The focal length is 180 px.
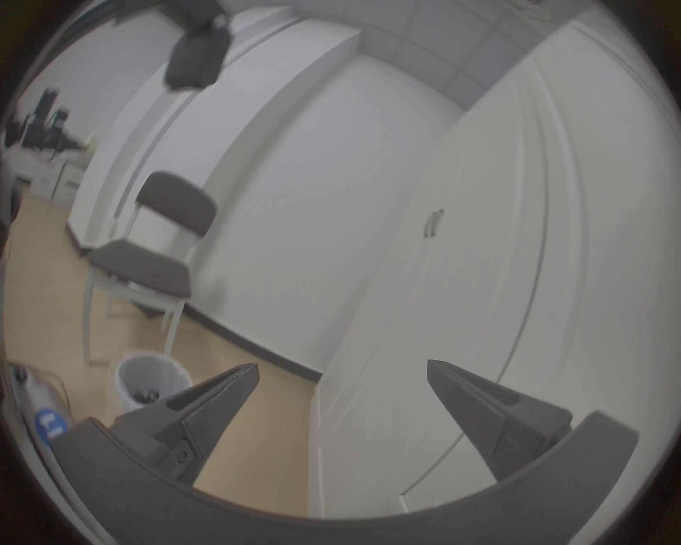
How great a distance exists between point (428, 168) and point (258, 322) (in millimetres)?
1426

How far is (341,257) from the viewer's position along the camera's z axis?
116.0 centimetres

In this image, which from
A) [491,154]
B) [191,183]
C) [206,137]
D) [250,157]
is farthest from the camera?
[250,157]

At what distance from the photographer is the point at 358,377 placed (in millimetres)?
572

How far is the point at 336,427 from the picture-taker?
50.1cm

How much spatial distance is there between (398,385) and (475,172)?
2.141 feet

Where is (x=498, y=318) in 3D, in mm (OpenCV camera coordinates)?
(252, 72, 231)

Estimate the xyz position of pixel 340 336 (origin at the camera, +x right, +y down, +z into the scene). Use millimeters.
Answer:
(0, 418, 1165)

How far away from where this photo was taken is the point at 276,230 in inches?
43.57

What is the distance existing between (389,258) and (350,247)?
33.6 cm

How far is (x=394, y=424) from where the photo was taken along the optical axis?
308 mm

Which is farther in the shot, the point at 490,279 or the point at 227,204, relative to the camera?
the point at 227,204

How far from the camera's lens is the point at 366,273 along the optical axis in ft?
3.876

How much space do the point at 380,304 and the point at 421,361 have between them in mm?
379

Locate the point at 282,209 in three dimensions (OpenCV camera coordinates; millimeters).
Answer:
(-370, -407, 1109)

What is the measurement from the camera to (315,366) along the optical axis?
1.153 meters

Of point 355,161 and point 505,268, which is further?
point 355,161

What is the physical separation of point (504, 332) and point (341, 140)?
56.22 inches

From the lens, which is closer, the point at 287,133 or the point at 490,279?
the point at 490,279

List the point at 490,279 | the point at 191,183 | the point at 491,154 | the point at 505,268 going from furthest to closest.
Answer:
the point at 191,183, the point at 491,154, the point at 490,279, the point at 505,268

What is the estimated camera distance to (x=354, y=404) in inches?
19.41

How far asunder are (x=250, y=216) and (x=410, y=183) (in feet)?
3.744

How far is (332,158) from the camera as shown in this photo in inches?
45.06
